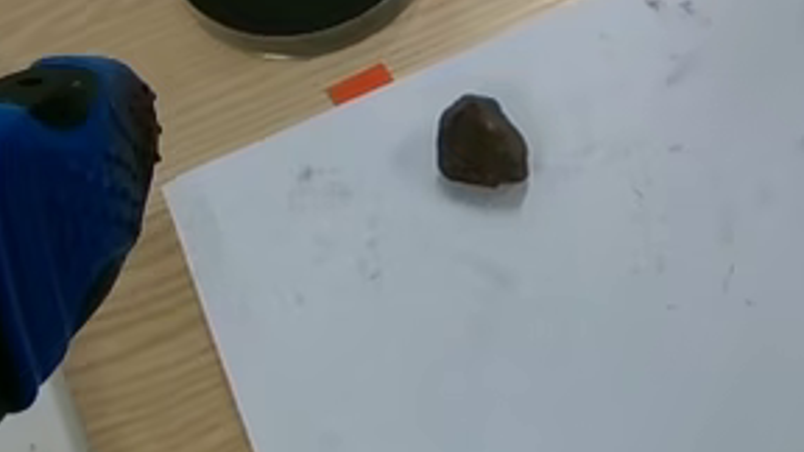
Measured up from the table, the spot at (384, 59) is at 0 mm.
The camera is 299 mm above the table.
